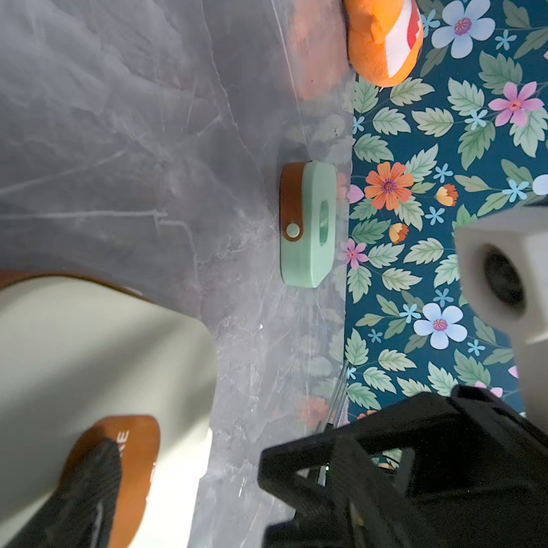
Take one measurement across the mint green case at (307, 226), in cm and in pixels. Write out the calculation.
Physical size ≈ 9.3 cm
Edge pixels: (306, 286), (310, 162)
Size in pixels = √((310 − 306)² + (286 − 162)²) = 124 px
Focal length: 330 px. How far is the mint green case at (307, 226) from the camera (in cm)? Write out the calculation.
Depth = focal length × physical size ÷ size in pixels = 330 × 9.3 ÷ 124 = 24.8 cm
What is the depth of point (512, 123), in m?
0.516
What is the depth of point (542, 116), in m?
0.499
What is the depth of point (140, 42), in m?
0.122
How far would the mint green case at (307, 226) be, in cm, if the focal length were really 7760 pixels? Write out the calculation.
Depth = focal length × physical size ÷ size in pixels = 7760 × 9.3 ÷ 124 = 582.0 cm
